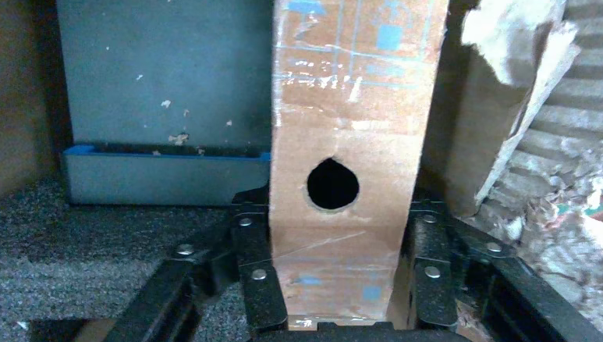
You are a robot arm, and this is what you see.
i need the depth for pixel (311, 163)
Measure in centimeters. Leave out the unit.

10.8

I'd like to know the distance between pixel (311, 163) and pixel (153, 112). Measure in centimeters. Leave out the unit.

20.0

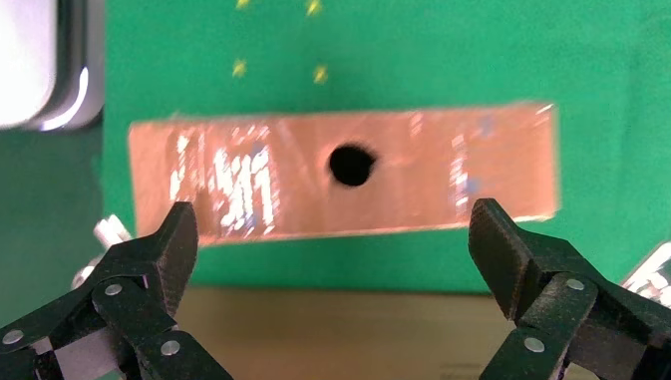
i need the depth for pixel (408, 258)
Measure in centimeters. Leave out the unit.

44.3

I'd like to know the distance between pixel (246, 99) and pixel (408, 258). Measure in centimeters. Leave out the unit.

22.4

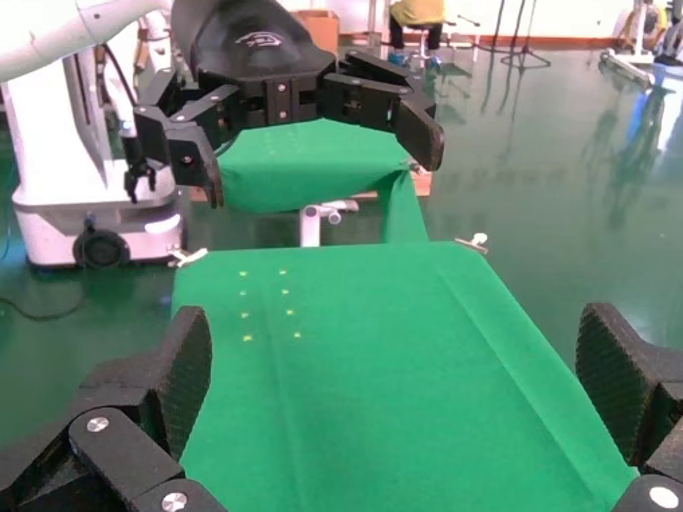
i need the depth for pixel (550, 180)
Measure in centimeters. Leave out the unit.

293.8

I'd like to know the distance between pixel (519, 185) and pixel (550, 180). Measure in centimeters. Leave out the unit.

18.4

